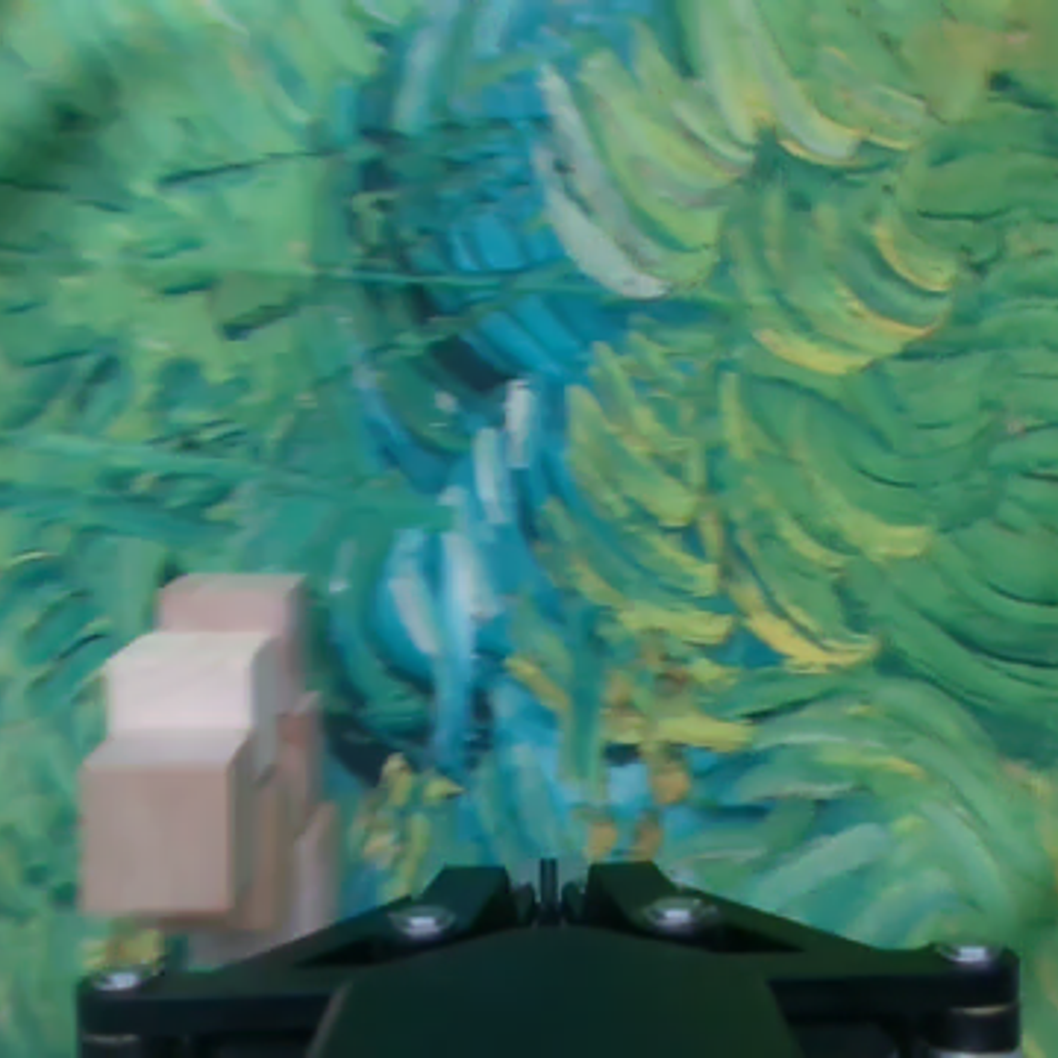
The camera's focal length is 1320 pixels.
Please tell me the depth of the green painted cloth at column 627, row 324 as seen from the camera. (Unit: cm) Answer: 34.3cm
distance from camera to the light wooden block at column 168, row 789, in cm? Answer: 26.2cm
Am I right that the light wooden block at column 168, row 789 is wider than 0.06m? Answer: no
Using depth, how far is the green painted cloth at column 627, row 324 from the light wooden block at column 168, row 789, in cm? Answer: 16.1cm
